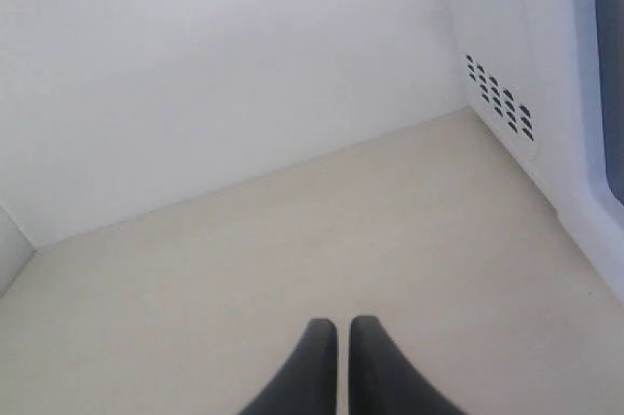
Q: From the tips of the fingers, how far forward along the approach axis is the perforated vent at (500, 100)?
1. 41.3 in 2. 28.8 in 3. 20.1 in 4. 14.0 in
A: 4. 14.0 in
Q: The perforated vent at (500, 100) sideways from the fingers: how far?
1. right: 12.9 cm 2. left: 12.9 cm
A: 1. right: 12.9 cm
